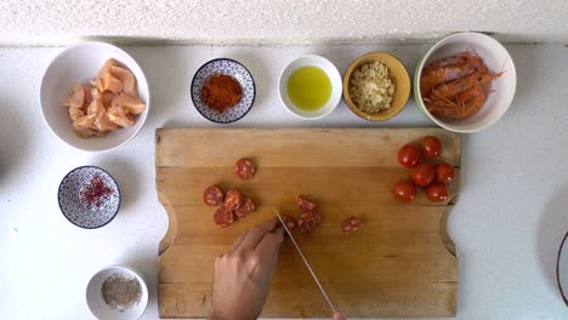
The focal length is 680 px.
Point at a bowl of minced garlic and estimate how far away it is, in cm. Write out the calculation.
Pixel: (376, 86)
Edges: (364, 118), (388, 53)
Size in the image = √((388 − 364)² + (118 − 53)²) = 69 px
Actual size ≈ 8.6 cm
Depth = focal length × actual size / size in the image = 680 × 8.6 / 69 = 84.8 cm
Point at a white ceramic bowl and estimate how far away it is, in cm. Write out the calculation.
Pixel: (84, 72)
Edges: (78, 44), (97, 150)
Size in the image = √((97 − 78)² + (150 − 44)²) = 108 px
Actual size ≈ 13.5 cm
Depth = focal length × actual size / size in the image = 680 × 13.5 / 108 = 85.0 cm
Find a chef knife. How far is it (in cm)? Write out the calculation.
Pixel: (305, 262)
Edges: (274, 210), (334, 313)
Size in the image = √((334 − 274)² + (313 − 210)²) = 119 px
Actual size ≈ 15.1 cm
Depth = focal length × actual size / size in the image = 680 × 15.1 / 119 = 86.3 cm
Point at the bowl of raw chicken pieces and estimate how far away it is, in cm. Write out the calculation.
Pixel: (95, 97)
Edges: (58, 55), (130, 140)
Size in the image = √((130 − 58)² + (140 − 55)²) = 111 px
Actual size ≈ 13.8 cm
Depth = focal length × actual size / size in the image = 680 × 13.8 / 111 = 84.5 cm
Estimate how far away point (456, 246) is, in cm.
89.6
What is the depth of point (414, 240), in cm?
88.3
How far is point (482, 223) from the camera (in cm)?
89.6
